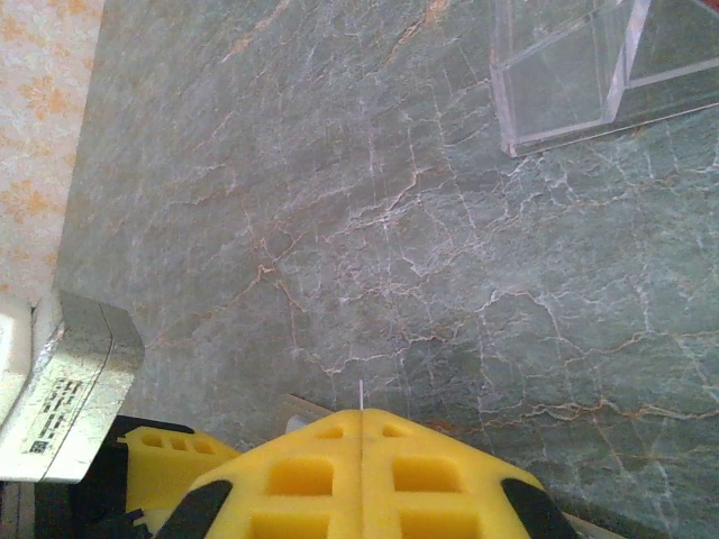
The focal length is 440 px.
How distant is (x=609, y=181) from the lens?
0.416 ft

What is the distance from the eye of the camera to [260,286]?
237mm

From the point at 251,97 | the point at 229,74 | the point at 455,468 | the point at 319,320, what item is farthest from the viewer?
the point at 229,74

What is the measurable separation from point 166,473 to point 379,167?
5.97 inches

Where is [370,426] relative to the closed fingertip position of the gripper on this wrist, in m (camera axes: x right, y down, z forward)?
(0.001, -0.005, -0.012)

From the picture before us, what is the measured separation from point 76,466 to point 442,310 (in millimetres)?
119

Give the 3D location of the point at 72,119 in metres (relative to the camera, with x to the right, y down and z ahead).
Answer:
(-0.411, -0.206, 0.612)

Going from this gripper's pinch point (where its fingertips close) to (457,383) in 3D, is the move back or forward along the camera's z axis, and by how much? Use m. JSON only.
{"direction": "forward", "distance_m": 0.057}

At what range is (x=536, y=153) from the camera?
14.3cm

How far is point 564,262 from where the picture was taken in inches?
5.20

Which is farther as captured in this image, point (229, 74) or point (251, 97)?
point (229, 74)

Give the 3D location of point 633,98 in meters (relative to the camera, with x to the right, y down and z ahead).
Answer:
(0.078, -0.048, 0.125)

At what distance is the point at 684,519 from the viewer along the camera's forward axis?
4.12 inches

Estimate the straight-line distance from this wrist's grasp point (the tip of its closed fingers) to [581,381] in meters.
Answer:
0.07

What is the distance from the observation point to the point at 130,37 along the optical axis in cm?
46.6

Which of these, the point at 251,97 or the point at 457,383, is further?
the point at 251,97

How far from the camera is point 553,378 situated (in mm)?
129

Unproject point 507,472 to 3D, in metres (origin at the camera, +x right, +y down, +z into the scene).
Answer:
(0.022, 0.031, 0.065)

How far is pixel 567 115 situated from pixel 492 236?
0.146 feet

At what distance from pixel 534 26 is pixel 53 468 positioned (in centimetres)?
19.8

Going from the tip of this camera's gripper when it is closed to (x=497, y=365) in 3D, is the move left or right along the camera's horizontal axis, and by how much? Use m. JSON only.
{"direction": "right", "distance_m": 0.043}

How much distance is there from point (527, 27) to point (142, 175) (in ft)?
1.12

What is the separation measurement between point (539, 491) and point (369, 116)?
0.17 metres

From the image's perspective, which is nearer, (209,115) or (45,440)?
(45,440)

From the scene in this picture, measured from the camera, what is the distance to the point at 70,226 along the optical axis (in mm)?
522

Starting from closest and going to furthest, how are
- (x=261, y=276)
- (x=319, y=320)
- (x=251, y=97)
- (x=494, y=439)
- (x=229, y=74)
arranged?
(x=494, y=439) → (x=319, y=320) → (x=261, y=276) → (x=251, y=97) → (x=229, y=74)

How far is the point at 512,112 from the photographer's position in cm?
15.1
